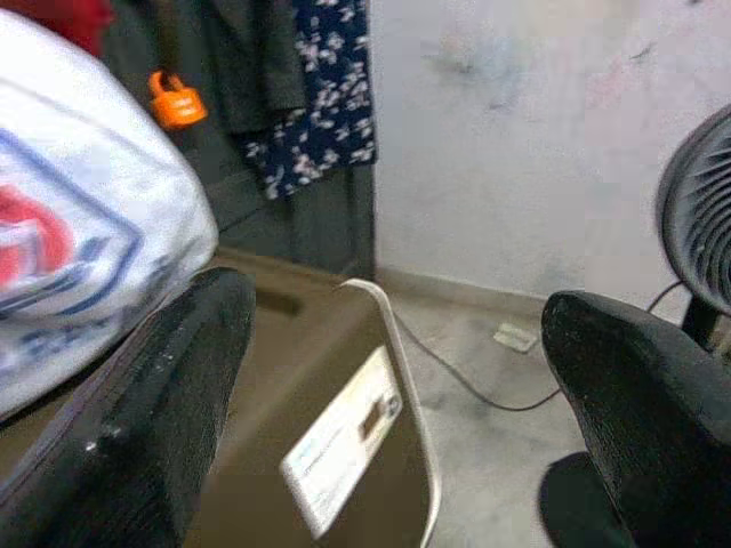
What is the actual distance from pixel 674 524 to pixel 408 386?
26.9 cm

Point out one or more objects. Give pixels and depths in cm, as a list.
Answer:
- white label (344, 438): 26.3 cm

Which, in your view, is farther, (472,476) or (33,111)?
(472,476)

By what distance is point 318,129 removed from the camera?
1008 mm

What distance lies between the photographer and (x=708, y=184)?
0.471 metres

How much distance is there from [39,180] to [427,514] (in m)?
0.334

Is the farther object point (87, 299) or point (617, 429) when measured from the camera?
point (87, 299)

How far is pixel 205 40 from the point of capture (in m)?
0.725

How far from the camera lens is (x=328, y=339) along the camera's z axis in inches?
10.45

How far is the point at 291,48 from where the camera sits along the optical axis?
0.733 m

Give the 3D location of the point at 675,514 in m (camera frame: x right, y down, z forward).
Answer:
(0.042, 0.032, 0.062)

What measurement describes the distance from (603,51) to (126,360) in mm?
1232

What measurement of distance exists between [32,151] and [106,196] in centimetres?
3.9

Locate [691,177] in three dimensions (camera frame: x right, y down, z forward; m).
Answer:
(0.333, -0.099, 0.470)

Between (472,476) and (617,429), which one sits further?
(472,476)

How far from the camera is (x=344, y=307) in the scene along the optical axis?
11.35 inches

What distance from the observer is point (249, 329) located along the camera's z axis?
0.104 metres

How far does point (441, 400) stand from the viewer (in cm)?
112.1
